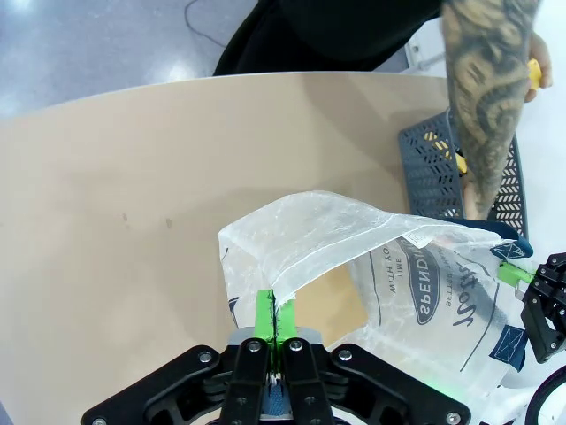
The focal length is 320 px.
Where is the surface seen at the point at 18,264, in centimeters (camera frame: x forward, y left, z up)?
(32.4, 34.2, -5.9)

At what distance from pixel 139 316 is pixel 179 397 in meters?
0.34

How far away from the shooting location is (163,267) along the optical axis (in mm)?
400

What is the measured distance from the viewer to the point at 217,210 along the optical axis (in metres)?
0.43

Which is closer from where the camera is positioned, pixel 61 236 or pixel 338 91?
pixel 61 236

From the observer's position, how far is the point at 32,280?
332mm

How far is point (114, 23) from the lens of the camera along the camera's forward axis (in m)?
1.13

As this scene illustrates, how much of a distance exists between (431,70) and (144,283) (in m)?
1.77

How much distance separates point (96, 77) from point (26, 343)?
3.869 ft

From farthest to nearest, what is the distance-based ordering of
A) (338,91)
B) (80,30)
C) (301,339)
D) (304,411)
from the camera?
(80,30), (338,91), (301,339), (304,411)

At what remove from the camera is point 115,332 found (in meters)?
0.37

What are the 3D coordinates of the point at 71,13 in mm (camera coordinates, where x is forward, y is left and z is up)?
(1050, 955, 958)

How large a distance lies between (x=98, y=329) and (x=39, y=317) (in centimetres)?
8.9

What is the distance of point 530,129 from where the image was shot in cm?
105.2

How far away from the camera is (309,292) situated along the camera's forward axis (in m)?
0.45

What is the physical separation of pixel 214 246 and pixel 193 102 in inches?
7.85

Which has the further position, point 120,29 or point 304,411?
point 120,29

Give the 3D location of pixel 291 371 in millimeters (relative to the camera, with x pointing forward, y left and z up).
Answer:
(92, -5, -47)

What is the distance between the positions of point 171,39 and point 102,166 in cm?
114.9

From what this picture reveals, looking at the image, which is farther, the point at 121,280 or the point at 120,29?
the point at 120,29

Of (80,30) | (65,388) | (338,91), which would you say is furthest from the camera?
(80,30)

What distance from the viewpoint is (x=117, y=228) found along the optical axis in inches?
14.90

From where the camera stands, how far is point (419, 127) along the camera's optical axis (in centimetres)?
43.0
